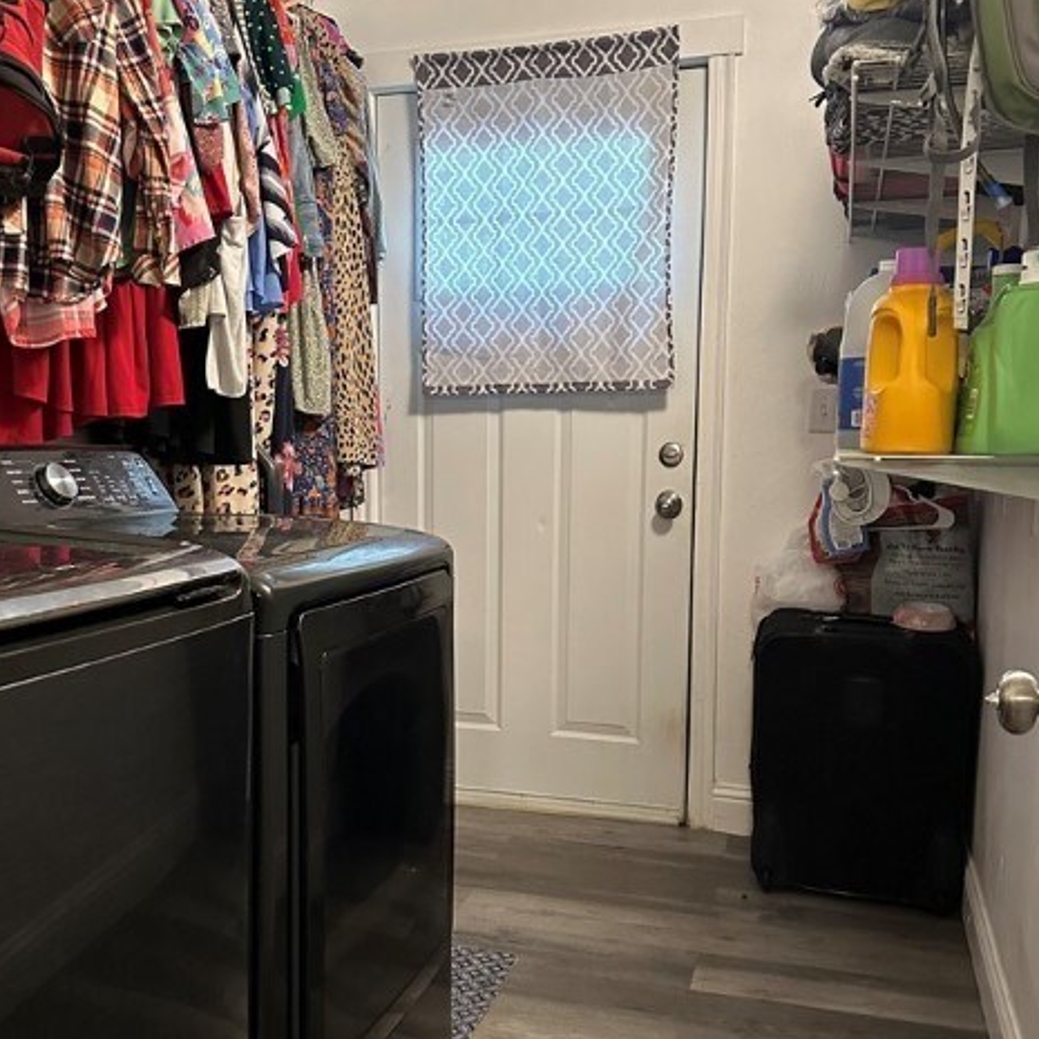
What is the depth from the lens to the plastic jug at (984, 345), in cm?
145.7
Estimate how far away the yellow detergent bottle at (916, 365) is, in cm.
154.2
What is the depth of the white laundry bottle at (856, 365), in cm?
205.1
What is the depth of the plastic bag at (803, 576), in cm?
285.2
